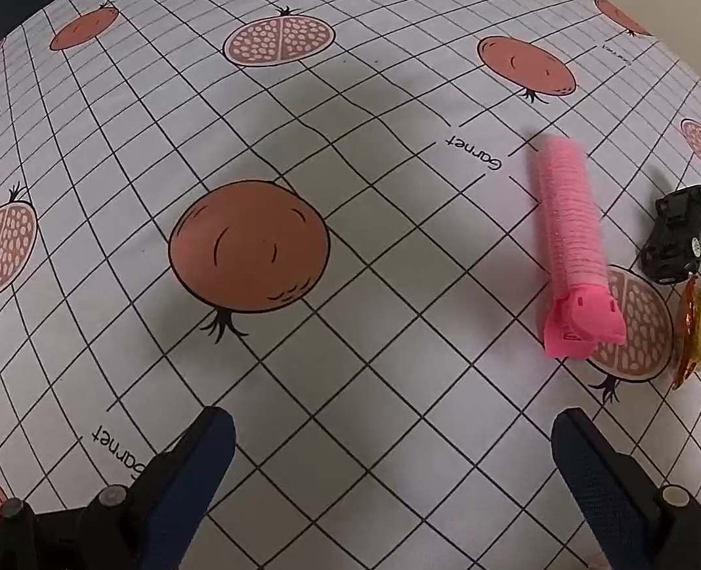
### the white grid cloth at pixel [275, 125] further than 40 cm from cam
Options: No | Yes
No

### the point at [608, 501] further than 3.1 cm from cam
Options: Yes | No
Yes

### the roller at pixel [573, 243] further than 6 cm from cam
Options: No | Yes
Yes

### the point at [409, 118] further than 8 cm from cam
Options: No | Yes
Yes

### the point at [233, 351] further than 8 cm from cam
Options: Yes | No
Yes

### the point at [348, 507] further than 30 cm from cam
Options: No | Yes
No

